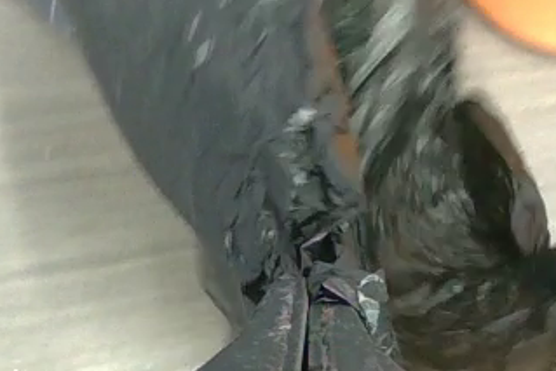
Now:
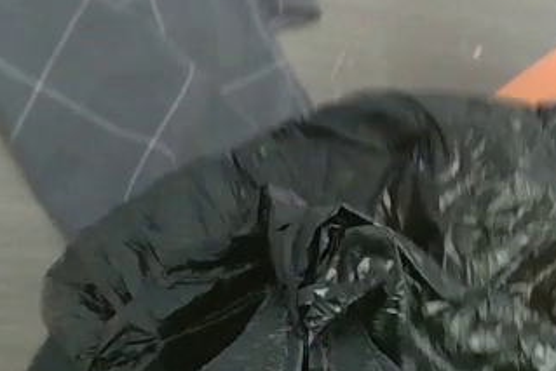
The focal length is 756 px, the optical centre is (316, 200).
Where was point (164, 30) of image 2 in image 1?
out of view
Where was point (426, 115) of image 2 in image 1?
moved
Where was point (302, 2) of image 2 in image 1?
out of view
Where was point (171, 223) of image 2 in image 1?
moved
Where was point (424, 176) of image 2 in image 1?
moved
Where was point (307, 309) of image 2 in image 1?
on the gripper
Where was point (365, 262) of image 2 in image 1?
moved
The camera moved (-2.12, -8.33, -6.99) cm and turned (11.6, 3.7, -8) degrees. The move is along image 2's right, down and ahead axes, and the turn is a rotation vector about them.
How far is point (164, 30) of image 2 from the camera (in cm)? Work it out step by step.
Same point in image 1: out of view, so can't triangulate
Estimated depth ~ 55.0 cm
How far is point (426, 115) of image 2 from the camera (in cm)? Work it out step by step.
Same point in image 1: it moved, so can't triangulate
Estimated depth ~ 18.3 cm
